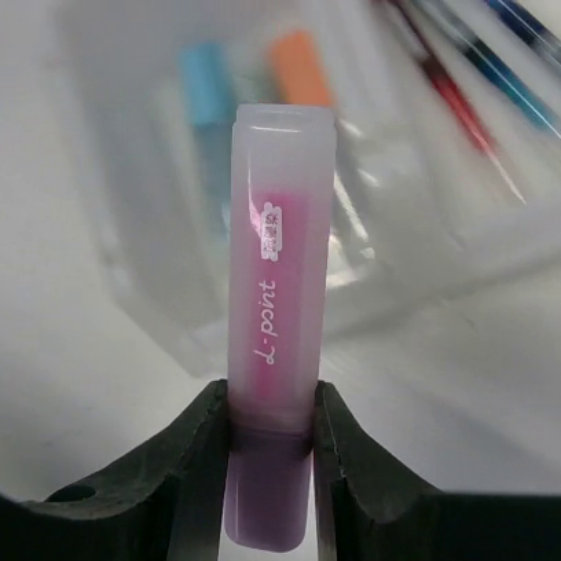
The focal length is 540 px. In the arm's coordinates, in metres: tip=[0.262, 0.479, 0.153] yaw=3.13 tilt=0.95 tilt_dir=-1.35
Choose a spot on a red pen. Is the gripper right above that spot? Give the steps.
Red pen: at (422, 51)
Where the gripper would land: (271, 395)
Gap right in the picture ≈ 0.032 m
Gap up in the picture ≈ 0.155 m
Picture right, in the arm's axes = (cos(yaw), sin(yaw)) = (cos(3.13), sin(3.13)) = (-1.000, 0.012)
Picture up, in the arm's axes = (-sin(yaw), cos(yaw)) = (-0.012, -1.000)
Move = gap right × picture right + gap up × picture up = 0.032 × (-1.000, 0.012) + 0.155 × (-0.012, -1.000) = (-0.034, -0.155) m
Goal = tip + move = (0.262, 0.479) + (-0.034, -0.155) = (0.228, 0.324) m
Distance to move = √((-0.034)² + (-0.155)²) = 0.159 m
Lined up (within 0.02 m)? 0.159 ≥ 0.02, so no
